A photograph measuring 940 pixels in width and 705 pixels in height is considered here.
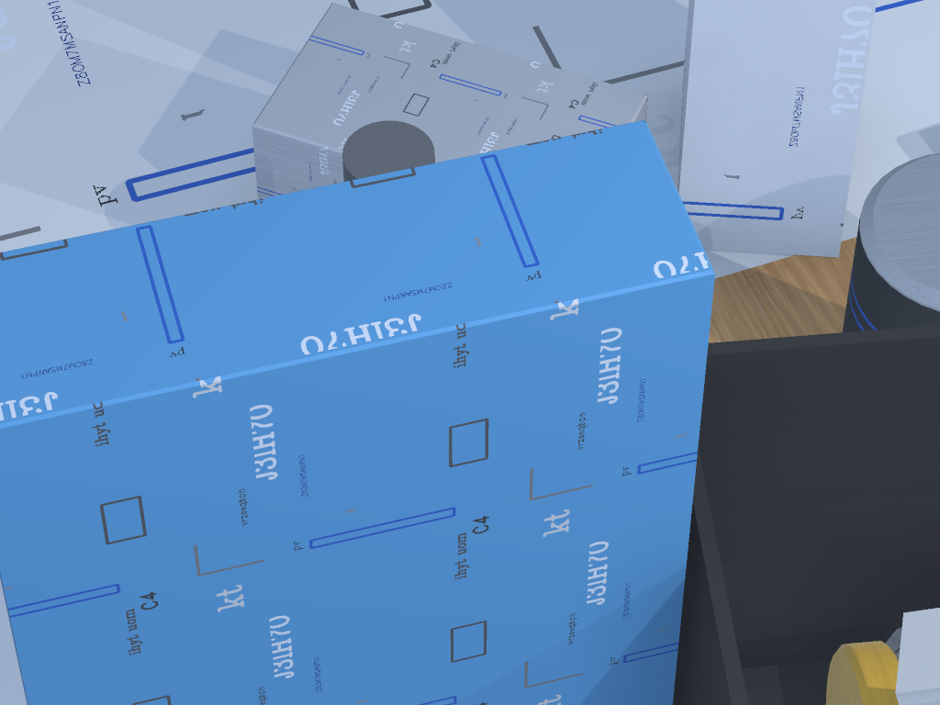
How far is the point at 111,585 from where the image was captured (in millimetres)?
730

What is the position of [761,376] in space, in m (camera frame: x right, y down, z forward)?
(0.086, 0.007, 0.853)

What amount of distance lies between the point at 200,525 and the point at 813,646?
31.0cm

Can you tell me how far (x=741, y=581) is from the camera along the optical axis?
933 millimetres

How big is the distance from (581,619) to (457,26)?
42.9 cm

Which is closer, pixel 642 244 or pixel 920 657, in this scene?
pixel 642 244

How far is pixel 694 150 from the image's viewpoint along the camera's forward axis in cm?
105.6

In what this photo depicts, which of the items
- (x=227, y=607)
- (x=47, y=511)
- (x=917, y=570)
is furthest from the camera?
(x=917, y=570)

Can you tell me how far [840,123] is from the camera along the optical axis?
40.91 inches

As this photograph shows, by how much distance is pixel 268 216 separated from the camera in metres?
0.71

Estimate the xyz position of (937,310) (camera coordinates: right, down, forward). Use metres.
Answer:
(0.152, -0.014, 0.939)

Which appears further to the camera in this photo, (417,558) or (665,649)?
(665,649)

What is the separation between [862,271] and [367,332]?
314 mm

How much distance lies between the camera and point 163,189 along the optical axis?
1.12 metres

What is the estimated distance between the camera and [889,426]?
0.88 meters

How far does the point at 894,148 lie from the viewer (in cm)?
113.2

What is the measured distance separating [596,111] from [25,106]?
0.25 m

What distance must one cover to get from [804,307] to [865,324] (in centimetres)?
10.7

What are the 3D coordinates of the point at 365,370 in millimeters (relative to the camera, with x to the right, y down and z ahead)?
(-25, 4, 694)

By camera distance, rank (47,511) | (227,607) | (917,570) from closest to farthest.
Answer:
(47,511), (227,607), (917,570)

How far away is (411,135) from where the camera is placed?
0.94 metres
